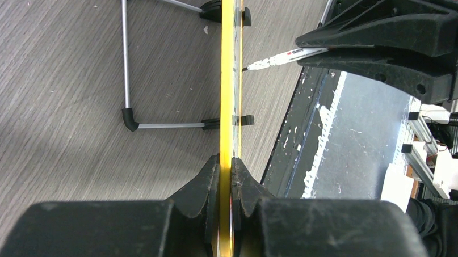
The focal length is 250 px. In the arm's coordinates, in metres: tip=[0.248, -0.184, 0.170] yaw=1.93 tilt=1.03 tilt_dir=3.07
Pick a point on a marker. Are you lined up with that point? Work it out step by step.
Marker: at (283, 56)
Going straight down, the gripper lands at: (144, 150)
Offset right in the picture ~ 0.092 m
Offset up in the picture ~ 0.092 m
Picture right, in the arm's axes = (cos(yaw), sin(yaw)) = (cos(1.93), sin(1.93)) = (-0.352, 0.936)
Picture up, in the arm's axes = (-sin(yaw), cos(yaw)) = (-0.936, -0.352)
Move = offset right * picture right + offset up * picture up = 0.092 * (-0.352, 0.936) + 0.092 * (-0.936, -0.352) = (-0.118, 0.054) m
New position = tip + move = (0.248, -0.184) + (-0.118, 0.054) = (0.130, -0.130) m
Length of the move = sqrt((-0.118)**2 + 0.054**2) = 0.130 m
Lined up (within 0.02 m)? 0.130 >= 0.02, so no
